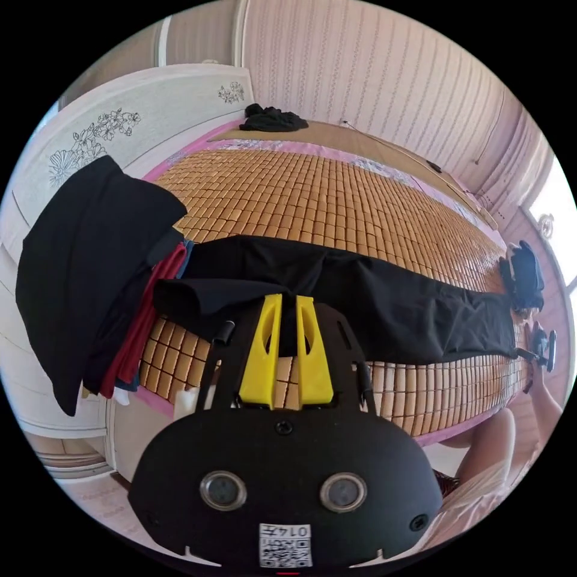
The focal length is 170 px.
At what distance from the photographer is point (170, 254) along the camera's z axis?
0.23 m

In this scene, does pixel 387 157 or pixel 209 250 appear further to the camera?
pixel 387 157

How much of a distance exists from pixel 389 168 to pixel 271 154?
66.2 centimetres

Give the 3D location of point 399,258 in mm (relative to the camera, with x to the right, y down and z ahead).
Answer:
(281, -95, 381)

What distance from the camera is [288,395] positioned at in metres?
0.24

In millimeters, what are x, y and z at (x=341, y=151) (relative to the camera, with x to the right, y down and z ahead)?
(277, -794, 711)

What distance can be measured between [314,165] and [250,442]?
0.78 metres

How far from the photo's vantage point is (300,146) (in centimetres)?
68.0

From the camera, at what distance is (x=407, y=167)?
784mm

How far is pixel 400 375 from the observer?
253 millimetres

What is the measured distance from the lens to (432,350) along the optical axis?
0.25 m

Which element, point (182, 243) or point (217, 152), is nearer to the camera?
point (182, 243)

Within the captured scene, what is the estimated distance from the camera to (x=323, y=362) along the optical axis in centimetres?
7.5

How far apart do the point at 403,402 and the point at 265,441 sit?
32.1cm

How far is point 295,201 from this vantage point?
43.1 cm

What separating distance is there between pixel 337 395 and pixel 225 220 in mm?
435

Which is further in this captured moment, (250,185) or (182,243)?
(250,185)

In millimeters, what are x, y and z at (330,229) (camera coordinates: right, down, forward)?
(98, -161, 394)

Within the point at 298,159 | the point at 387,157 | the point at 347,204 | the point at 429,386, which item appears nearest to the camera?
the point at 429,386

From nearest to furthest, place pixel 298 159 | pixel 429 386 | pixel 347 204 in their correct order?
pixel 429 386
pixel 347 204
pixel 298 159

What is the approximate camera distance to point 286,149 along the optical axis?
0.64 meters

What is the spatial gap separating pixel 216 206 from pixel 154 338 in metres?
0.37

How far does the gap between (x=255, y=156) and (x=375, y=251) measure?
64.2 cm
